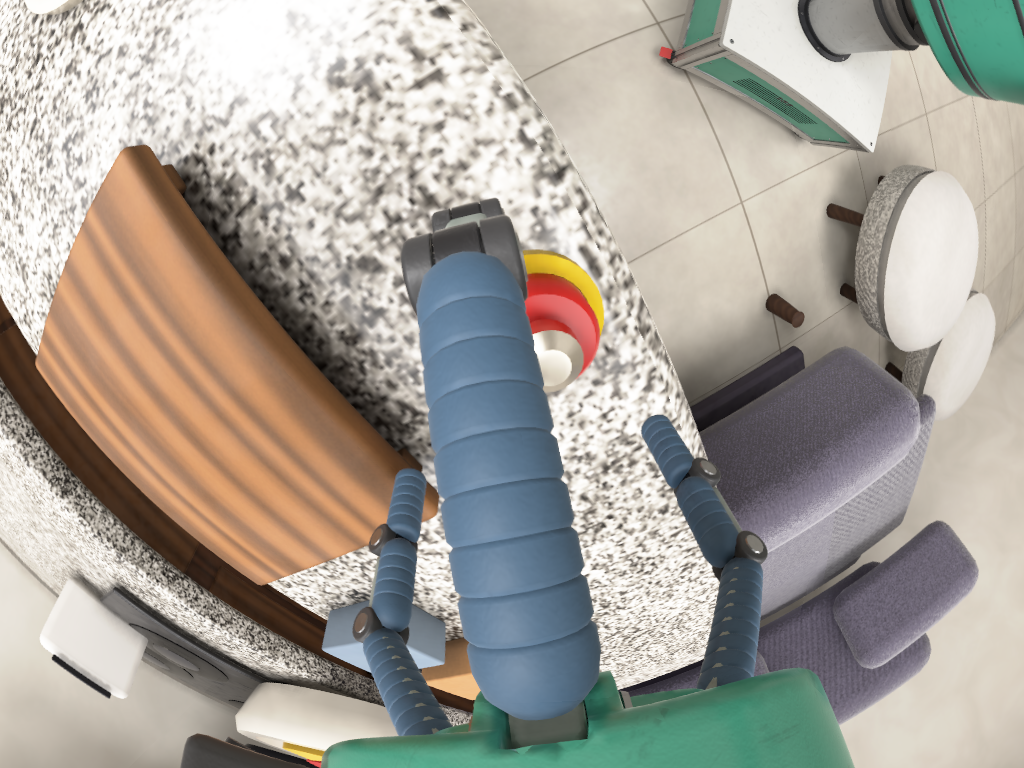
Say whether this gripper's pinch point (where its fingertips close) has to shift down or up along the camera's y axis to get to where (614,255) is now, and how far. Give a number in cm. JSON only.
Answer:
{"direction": "up", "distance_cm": 7.2}

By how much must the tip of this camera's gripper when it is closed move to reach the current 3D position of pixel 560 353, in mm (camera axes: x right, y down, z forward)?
(16, -16, -23)

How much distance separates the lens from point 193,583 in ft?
1.538

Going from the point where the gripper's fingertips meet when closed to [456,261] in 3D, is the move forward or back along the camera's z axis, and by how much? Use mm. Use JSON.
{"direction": "back", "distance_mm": 122}

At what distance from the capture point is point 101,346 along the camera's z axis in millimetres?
145

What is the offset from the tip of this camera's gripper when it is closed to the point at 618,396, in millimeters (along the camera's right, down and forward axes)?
(61, 3, 58)

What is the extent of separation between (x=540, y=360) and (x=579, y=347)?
0.055 feet

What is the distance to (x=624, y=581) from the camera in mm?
349

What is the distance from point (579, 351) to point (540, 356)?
16mm

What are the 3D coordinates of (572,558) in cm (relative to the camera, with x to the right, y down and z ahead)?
(0.7, 1.9, 4.2)

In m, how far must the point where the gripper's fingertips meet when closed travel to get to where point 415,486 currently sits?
0.066

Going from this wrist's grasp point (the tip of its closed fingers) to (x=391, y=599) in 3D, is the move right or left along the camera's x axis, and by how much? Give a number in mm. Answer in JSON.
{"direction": "left", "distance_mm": 47}

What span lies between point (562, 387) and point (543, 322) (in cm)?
2.8

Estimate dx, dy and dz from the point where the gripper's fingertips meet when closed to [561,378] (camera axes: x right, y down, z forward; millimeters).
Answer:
(17, -6, -17)

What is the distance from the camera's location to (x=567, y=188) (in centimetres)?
17.7

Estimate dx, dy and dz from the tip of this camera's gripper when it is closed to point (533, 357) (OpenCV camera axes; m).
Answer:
(0.000, -0.008, -0.124)

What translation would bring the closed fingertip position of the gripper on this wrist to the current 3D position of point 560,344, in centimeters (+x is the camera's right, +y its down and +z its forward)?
(1.6, -1.9, -2.3)

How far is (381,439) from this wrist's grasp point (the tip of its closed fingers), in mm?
82

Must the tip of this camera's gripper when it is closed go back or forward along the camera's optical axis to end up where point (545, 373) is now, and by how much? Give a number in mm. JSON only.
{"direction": "back", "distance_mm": 19}

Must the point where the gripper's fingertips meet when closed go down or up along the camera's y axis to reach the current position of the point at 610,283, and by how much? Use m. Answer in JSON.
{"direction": "up", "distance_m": 0.056}
